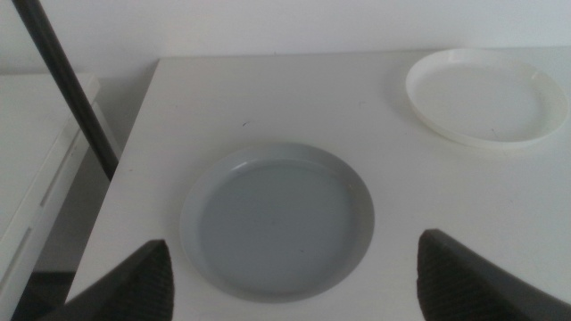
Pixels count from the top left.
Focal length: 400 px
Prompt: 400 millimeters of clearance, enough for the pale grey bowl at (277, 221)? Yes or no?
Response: yes

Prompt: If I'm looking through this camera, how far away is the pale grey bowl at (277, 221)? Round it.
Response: That's 41 centimeters.

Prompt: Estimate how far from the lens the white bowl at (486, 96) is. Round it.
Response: Roughly 53 centimeters from the viewpoint.

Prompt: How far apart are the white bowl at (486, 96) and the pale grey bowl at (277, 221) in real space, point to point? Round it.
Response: It's about 33 centimeters.

